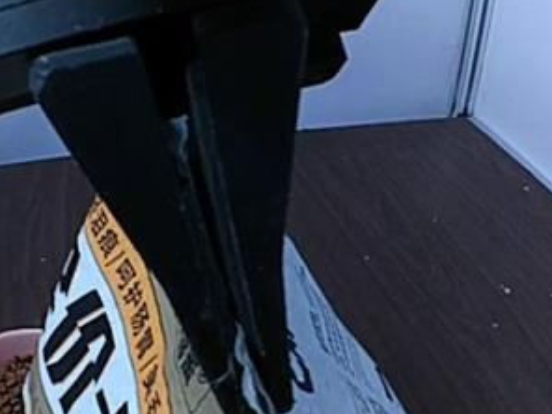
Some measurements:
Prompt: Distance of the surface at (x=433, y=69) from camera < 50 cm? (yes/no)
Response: no

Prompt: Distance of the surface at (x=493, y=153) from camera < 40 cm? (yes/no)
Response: no

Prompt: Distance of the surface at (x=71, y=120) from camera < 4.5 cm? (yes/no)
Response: no

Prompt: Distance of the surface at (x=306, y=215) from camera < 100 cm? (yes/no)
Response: yes

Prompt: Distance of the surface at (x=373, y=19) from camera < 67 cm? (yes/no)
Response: no

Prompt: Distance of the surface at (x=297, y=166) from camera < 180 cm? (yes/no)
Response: yes

